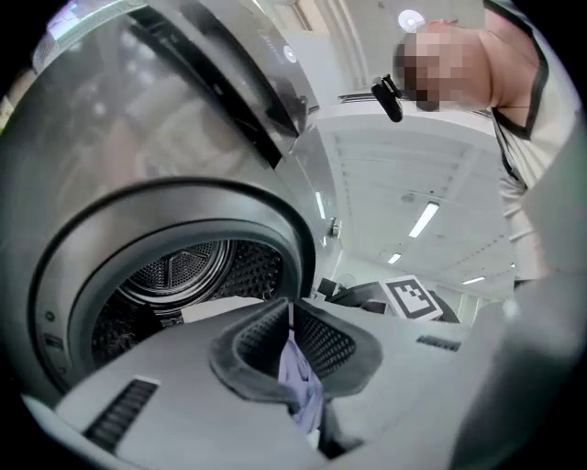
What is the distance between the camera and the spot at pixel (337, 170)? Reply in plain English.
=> Approximately 2.30 metres.
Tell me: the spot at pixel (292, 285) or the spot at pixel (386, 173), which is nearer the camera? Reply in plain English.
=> The spot at pixel (292, 285) is the nearer one.
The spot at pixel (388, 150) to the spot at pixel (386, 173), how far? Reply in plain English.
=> It's about 0.44 metres.
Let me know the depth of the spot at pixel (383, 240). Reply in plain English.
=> 3.91 metres from the camera.
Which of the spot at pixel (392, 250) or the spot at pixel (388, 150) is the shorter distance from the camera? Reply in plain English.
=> Going with the spot at pixel (388, 150).
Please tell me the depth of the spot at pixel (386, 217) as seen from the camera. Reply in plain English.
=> That's 2.91 metres.
